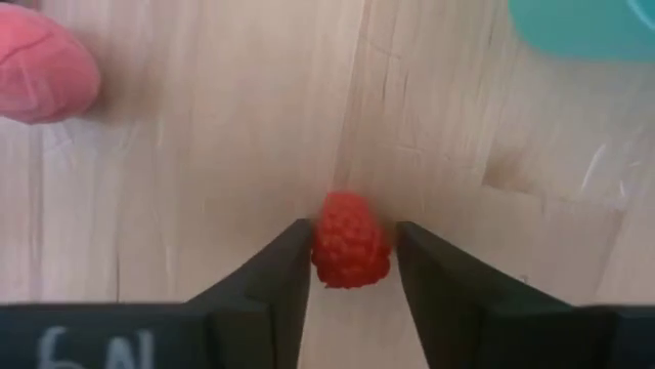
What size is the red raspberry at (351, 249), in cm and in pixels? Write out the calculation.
Actual size: about 2.7 cm
Opposite edges: (346, 288), (359, 195)
Size in the image = sqrt((359 - 346)^2 + (288 - 195)^2) = 94 px
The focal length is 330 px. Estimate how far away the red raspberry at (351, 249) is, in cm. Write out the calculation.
Depth = focal length * actual size / size in the image = 330 * 2.7 / 94 = 9.5 cm
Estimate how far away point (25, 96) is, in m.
0.077
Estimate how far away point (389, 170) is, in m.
0.099
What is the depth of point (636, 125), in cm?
9.6
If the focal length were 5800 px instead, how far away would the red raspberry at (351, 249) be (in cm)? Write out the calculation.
Depth = focal length * actual size / size in the image = 5800 * 2.7 / 94 = 166.6 cm
